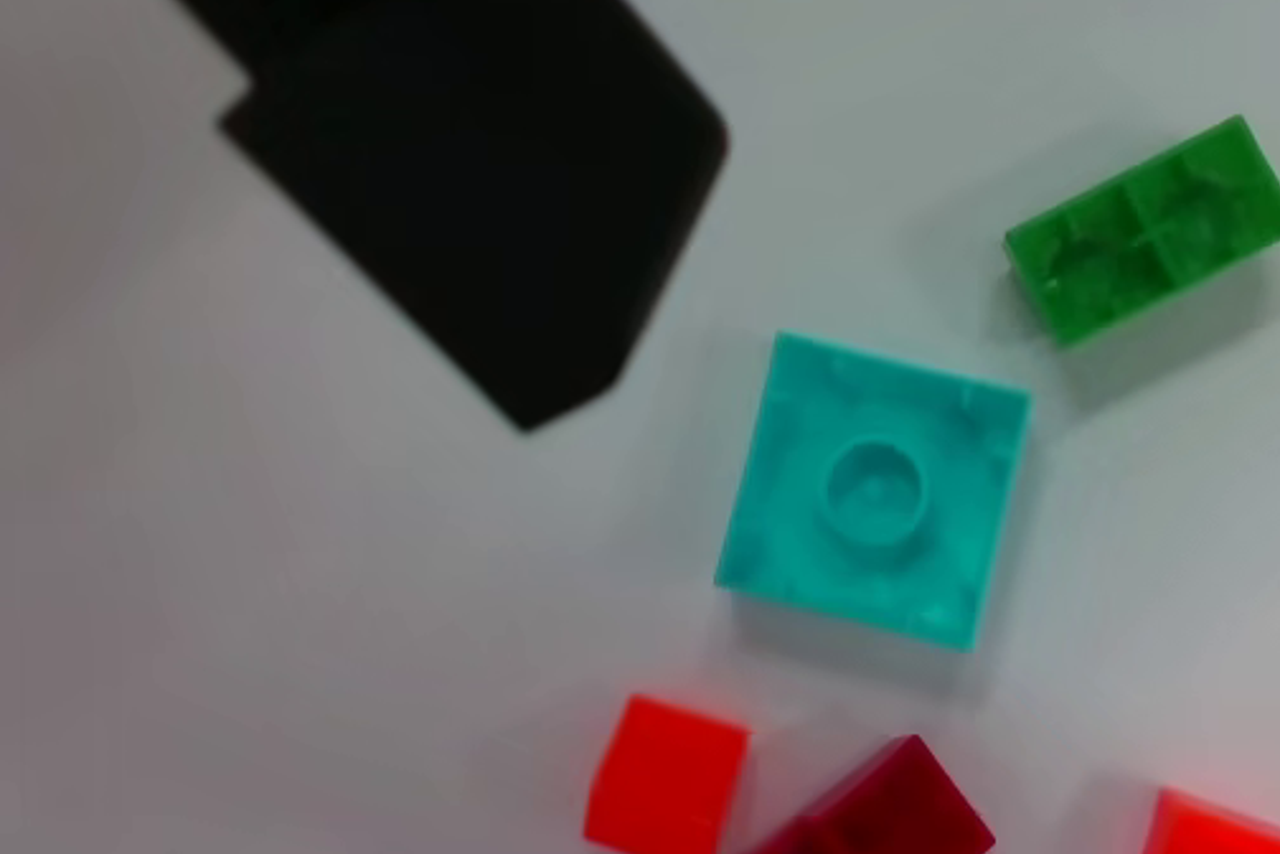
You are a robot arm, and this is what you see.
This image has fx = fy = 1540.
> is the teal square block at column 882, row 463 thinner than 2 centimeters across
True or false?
False
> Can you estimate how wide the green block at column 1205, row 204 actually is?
The physical width of the green block at column 1205, row 204 comes out to 1.5 centimeters.
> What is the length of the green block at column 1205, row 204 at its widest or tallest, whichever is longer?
Lengthwise, the green block at column 1205, row 204 comes in at around 3.2 centimeters.
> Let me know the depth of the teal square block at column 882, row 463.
The range from the camera to the teal square block at column 882, row 463 is 18.8 centimeters.
